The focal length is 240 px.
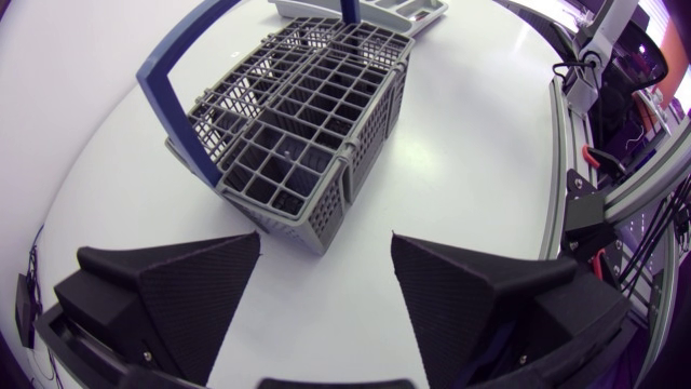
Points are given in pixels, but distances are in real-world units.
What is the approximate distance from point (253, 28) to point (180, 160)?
0.480m

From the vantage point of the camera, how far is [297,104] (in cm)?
17.5

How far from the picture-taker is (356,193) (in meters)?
0.260

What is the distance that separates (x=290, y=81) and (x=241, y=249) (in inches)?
5.79

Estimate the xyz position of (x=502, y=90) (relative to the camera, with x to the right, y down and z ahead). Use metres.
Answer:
(0.296, -0.152, 0.341)

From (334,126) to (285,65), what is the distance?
0.297ft

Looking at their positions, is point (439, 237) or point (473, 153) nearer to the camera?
point (439, 237)

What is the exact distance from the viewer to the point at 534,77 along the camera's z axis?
0.362m

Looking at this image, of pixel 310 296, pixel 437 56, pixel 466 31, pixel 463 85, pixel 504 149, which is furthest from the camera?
pixel 466 31

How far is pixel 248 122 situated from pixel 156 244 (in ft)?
0.764

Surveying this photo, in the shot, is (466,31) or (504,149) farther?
(466,31)

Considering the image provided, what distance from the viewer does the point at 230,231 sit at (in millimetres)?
257

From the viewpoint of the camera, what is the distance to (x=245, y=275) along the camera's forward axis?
0.276 ft

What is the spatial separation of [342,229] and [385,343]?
0.414 ft

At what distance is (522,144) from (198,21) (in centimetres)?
39.7

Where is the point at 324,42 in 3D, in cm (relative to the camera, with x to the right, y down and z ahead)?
(-1.1, -13.3, 21.8)

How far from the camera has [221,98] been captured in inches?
7.42

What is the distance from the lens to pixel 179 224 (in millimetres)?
264

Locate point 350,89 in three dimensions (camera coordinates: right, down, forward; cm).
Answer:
(1.1, -6.6, 17.8)

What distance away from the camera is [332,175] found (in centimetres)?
14.6

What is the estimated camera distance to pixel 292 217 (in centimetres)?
13.2

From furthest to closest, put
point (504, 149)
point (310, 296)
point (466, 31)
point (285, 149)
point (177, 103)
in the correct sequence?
point (466, 31) > point (504, 149) > point (310, 296) > point (285, 149) > point (177, 103)
